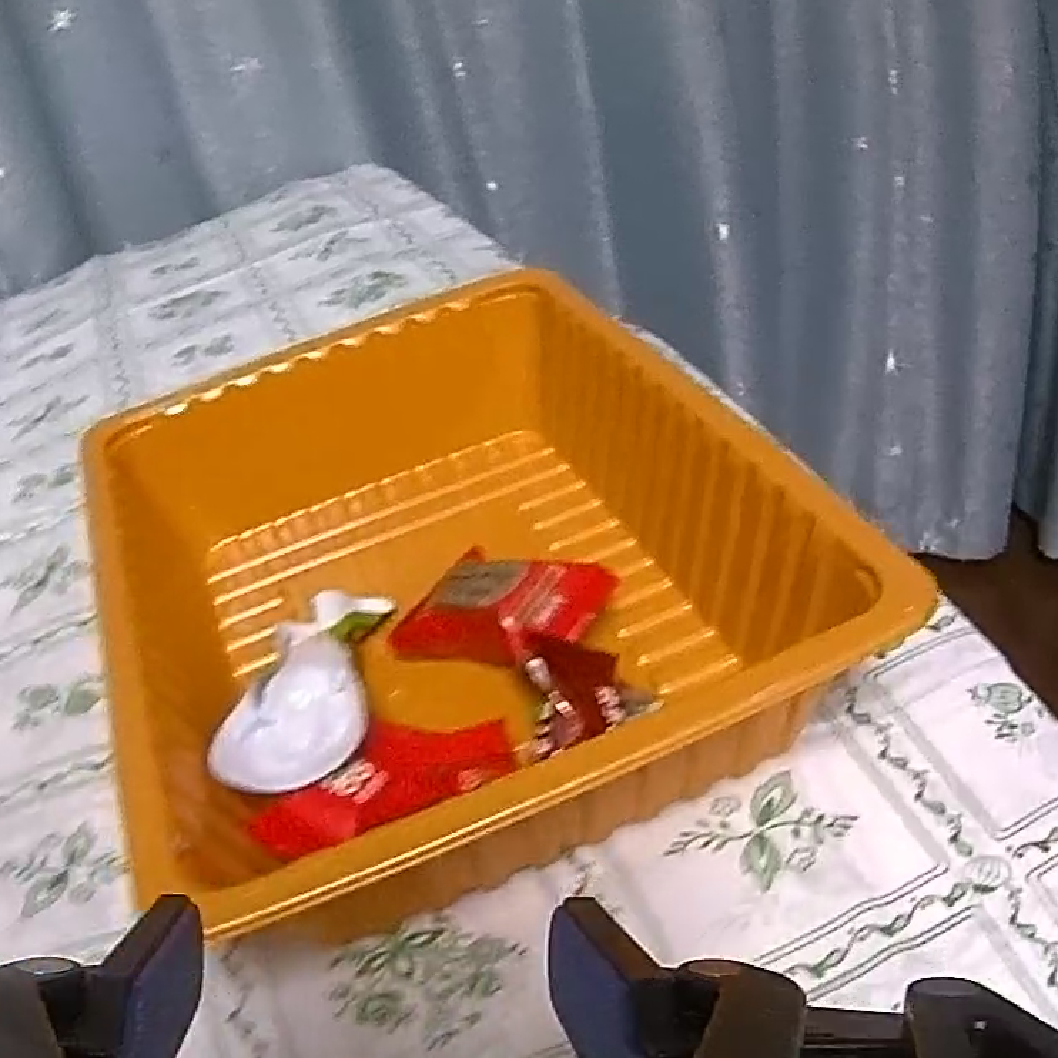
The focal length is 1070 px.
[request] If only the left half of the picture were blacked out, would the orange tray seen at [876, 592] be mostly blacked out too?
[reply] No.
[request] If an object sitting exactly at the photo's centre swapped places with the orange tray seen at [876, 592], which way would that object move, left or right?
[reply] Right.
